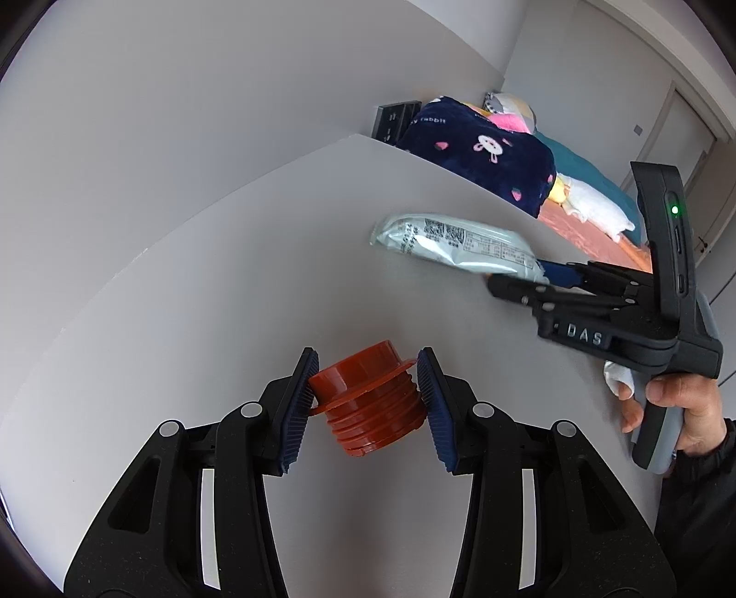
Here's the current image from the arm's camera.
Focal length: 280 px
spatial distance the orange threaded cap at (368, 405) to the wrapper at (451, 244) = 13.2 centimetres
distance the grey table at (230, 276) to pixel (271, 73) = 16.5 centimetres
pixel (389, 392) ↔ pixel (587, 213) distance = 158.6 centimetres
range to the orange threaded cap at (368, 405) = 8.7 centimetres
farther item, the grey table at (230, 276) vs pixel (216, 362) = the grey table at (230, 276)
